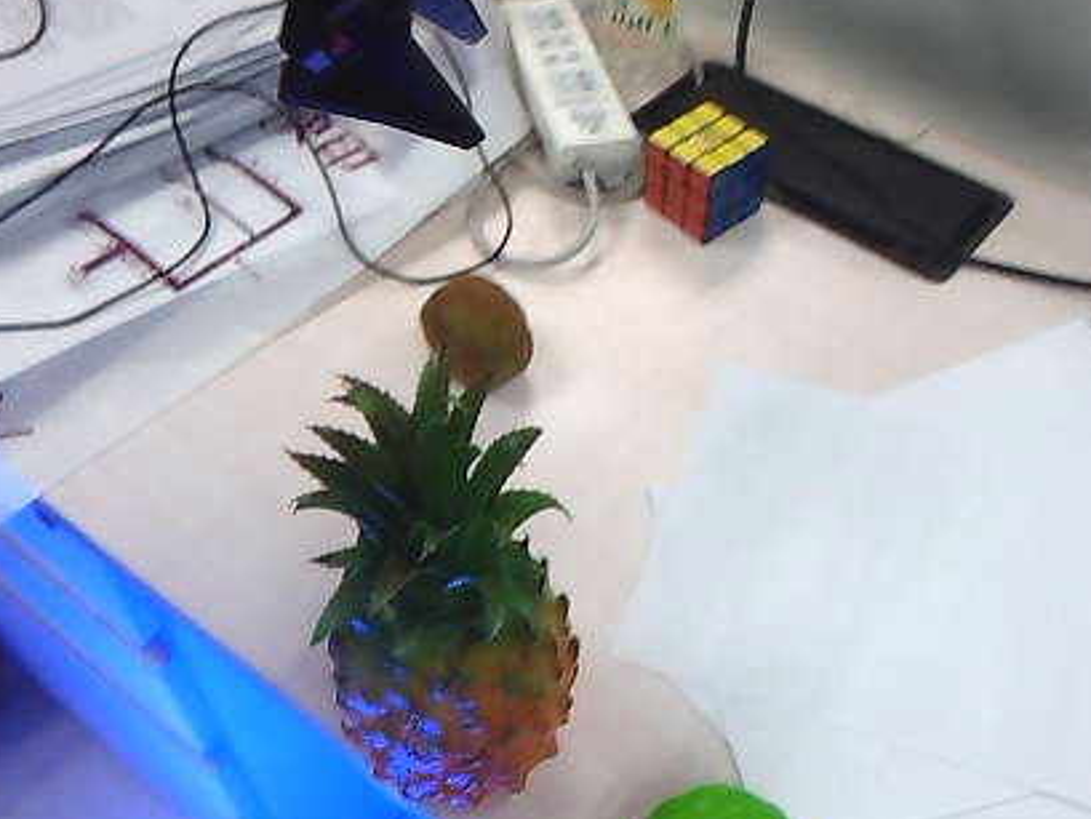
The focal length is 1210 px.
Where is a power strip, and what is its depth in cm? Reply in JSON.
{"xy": [582, 116], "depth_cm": 81.5}
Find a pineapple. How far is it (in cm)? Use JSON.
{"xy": [444, 628], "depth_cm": 45.7}
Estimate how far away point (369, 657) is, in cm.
46.4
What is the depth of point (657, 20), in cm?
87.2
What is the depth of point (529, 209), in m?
0.814
